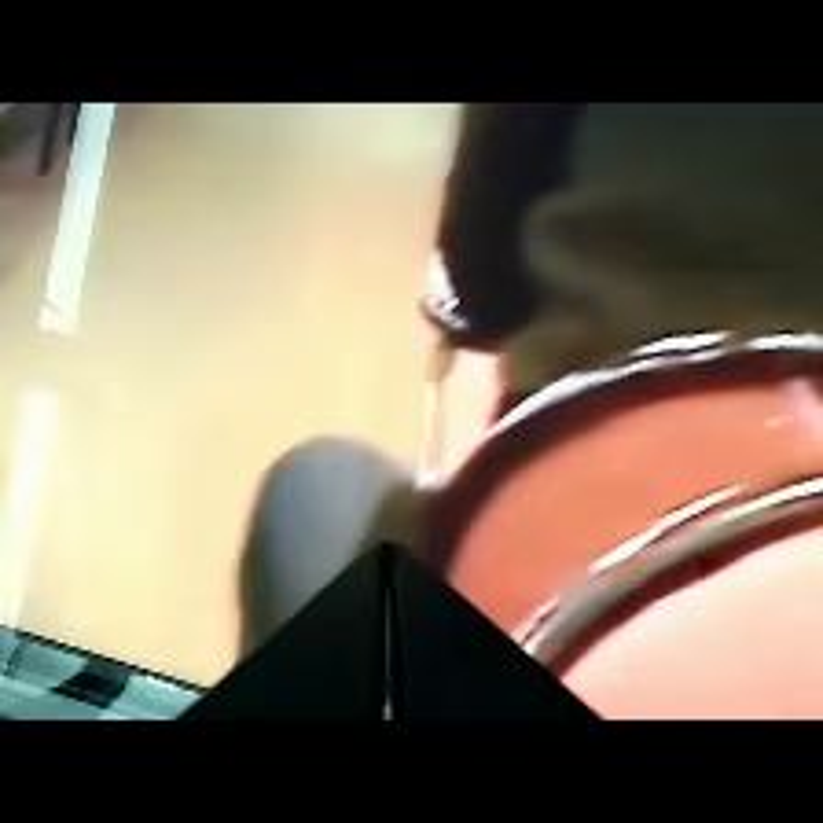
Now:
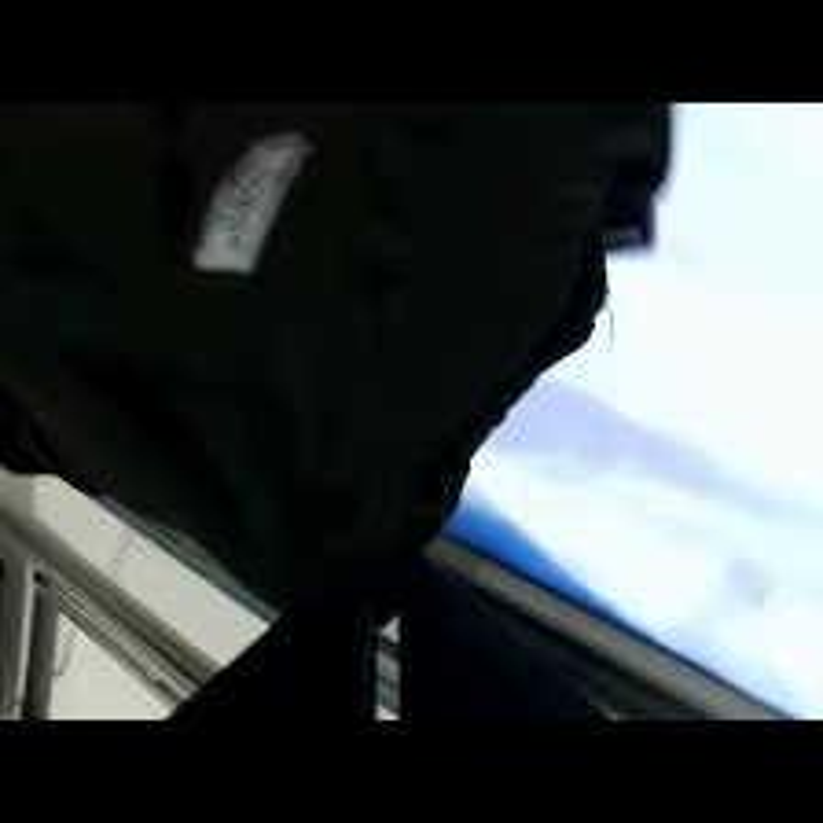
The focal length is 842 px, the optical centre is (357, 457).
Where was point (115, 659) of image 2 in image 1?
out of view
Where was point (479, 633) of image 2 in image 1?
on the gripper
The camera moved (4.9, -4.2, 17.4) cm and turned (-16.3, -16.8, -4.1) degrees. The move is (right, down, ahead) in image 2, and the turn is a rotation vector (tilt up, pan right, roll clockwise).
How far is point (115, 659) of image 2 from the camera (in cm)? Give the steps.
Same point in image 1: out of view, so can't triangulate
Depth by eye ≈ 51.4 cm
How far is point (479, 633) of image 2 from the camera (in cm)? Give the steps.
Same point in image 1: it moves with the camera, so can't triangulate
Depth by eye ≈ 12.3 cm
